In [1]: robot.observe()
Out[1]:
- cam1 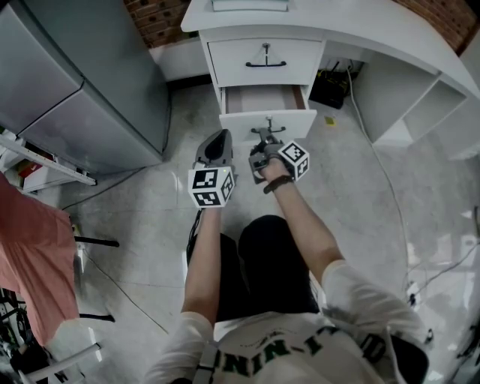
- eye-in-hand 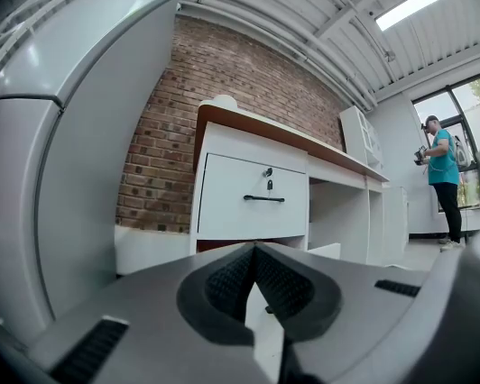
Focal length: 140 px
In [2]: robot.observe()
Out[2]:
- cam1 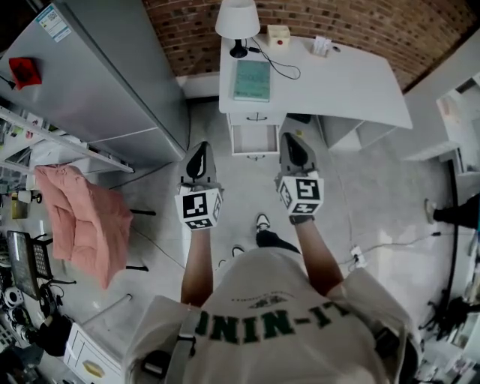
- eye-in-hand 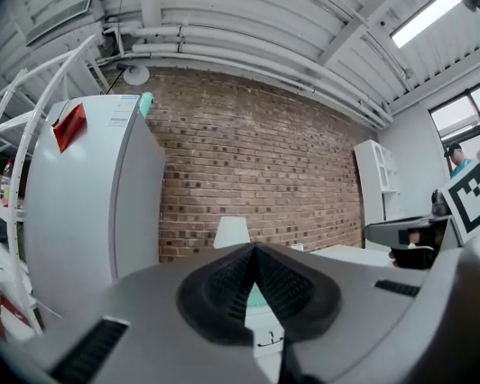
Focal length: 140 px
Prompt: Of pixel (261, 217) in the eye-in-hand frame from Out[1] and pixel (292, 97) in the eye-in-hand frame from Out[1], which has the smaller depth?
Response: Pixel (261, 217) in the eye-in-hand frame from Out[1] and pixel (292, 97) in the eye-in-hand frame from Out[1] differ in depth, and the closer of them is pixel (261, 217) in the eye-in-hand frame from Out[1].

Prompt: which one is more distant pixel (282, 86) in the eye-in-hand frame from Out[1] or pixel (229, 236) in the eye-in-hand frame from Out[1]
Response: Between pixel (282, 86) in the eye-in-hand frame from Out[1] and pixel (229, 236) in the eye-in-hand frame from Out[1], the more distant from the lens is pixel (282, 86) in the eye-in-hand frame from Out[1].

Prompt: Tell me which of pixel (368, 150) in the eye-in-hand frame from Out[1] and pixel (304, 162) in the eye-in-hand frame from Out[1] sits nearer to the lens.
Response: In the depth comparison of pixel (368, 150) in the eye-in-hand frame from Out[1] and pixel (304, 162) in the eye-in-hand frame from Out[1], the closer one is pixel (304, 162) in the eye-in-hand frame from Out[1].

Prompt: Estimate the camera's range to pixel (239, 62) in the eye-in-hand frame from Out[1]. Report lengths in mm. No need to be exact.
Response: The distance from the camera to pixel (239, 62) in the eye-in-hand frame from Out[1] comes out to 931 mm.

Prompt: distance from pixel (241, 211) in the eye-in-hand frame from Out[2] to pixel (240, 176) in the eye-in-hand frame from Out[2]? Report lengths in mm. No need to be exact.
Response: The Euclidean distance from pixel (241, 211) in the eye-in-hand frame from Out[2] to pixel (240, 176) in the eye-in-hand frame from Out[2] measures 253 mm.

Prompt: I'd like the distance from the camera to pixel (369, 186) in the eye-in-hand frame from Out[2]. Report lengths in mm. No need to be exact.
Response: The depth of pixel (369, 186) in the eye-in-hand frame from Out[2] is 1194 mm.

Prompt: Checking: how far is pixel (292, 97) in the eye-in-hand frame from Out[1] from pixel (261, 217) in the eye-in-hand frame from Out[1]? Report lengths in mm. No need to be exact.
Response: A straight line from pixel (292, 97) in the eye-in-hand frame from Out[1] to pixel (261, 217) in the eye-in-hand frame from Out[1] would be 1394 mm long.

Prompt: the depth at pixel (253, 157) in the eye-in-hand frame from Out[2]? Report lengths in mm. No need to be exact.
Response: Pixel (253, 157) in the eye-in-hand frame from Out[2] lies at roughly 1052 mm from the camera.

